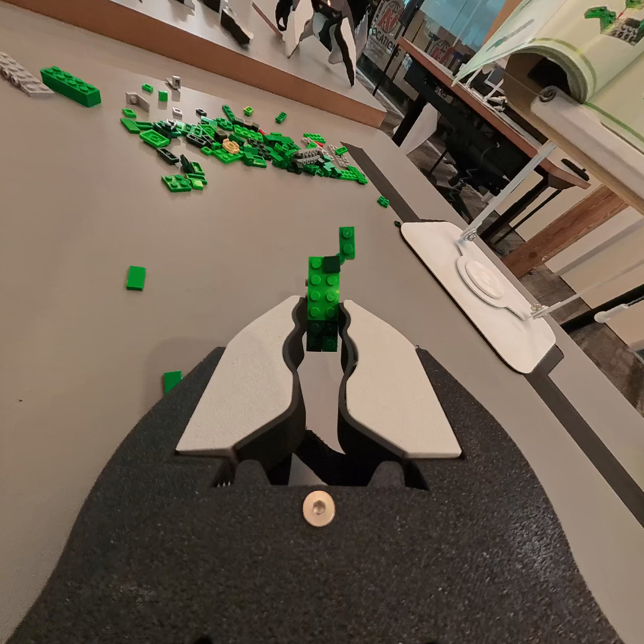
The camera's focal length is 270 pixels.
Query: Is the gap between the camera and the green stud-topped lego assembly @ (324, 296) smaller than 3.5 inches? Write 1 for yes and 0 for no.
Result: 0
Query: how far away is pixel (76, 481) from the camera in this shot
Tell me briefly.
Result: Estimated at 4.1 inches.
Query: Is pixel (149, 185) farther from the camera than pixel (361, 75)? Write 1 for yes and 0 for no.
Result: 0
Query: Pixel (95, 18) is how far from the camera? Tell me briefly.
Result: Estimated at 11.0 inches.
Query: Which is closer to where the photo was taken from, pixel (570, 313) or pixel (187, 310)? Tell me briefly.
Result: The nearer one is pixel (187, 310).
